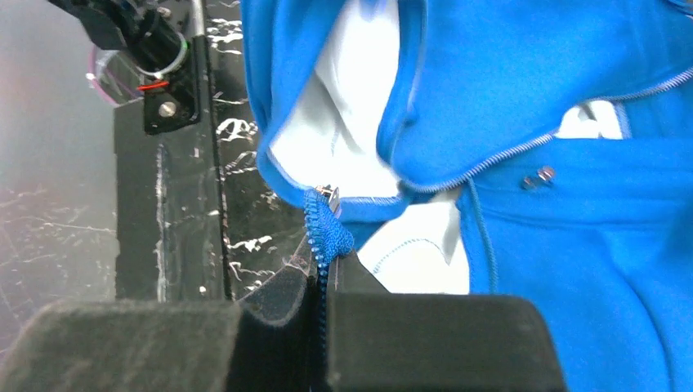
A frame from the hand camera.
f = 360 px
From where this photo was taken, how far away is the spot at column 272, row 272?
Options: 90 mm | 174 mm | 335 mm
335 mm
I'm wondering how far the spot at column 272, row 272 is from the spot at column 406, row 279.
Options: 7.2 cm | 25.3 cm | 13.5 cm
13.5 cm
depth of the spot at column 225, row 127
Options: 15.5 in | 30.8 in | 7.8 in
15.5 in
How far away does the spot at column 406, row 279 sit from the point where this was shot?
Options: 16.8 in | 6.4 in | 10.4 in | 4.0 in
10.4 in
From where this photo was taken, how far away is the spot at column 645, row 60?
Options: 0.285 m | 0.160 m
0.285 m
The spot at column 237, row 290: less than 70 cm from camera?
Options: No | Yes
Yes
